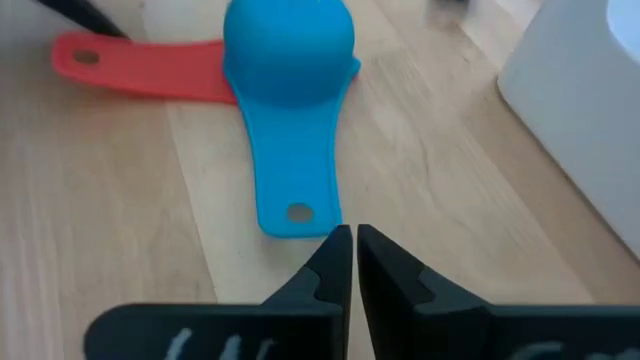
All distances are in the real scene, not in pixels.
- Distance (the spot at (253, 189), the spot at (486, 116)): 13 cm
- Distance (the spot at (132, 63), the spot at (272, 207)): 10 cm
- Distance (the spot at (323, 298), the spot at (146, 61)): 15 cm
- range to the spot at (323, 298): 6 cm
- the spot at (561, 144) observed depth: 16 cm
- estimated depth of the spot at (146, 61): 16 cm
